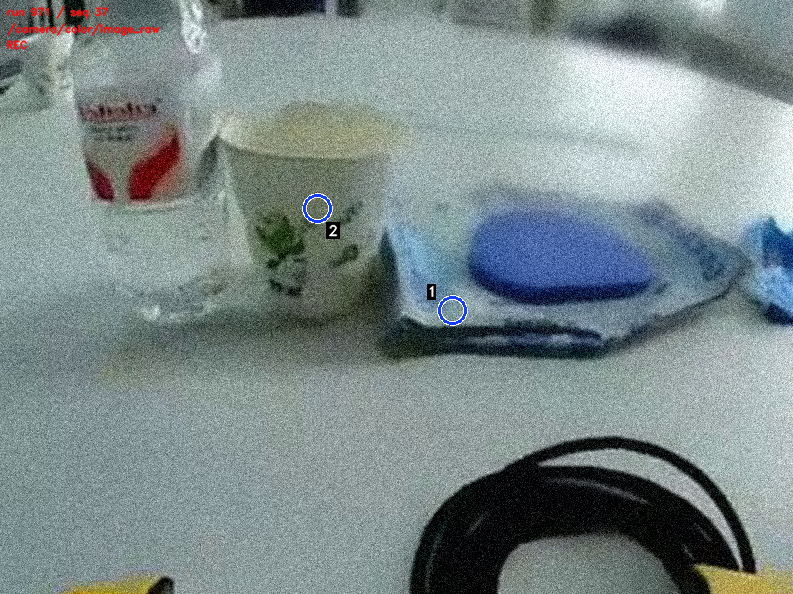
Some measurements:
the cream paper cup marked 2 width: 2 inches
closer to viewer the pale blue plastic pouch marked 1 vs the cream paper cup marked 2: the cream paper cup
